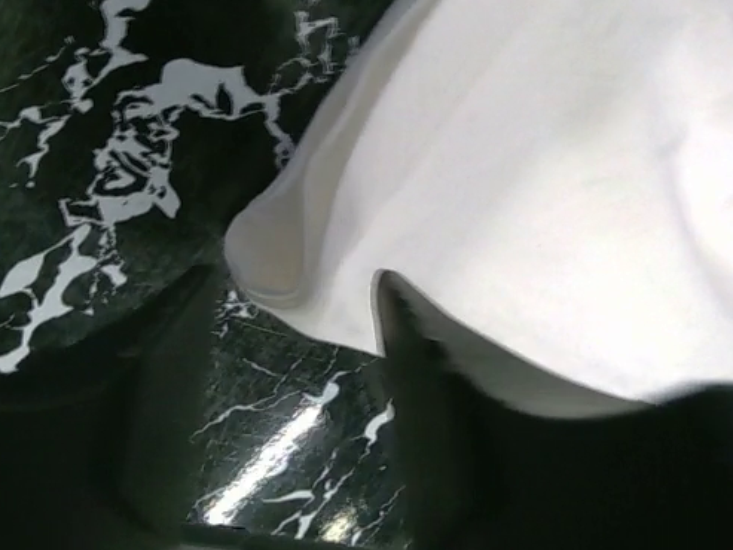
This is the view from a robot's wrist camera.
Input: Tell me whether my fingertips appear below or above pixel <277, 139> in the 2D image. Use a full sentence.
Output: In the 2D image, the fingertips are below pixel <277, 139>.
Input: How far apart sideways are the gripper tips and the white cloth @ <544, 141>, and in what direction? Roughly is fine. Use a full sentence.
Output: With respect to the gripper tips, the lateral displacement of the white cloth @ <544, 141> is 3 in to the right.
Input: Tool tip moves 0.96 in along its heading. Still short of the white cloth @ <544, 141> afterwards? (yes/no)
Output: yes
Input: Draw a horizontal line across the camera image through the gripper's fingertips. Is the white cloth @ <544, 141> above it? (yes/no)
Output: Yes.
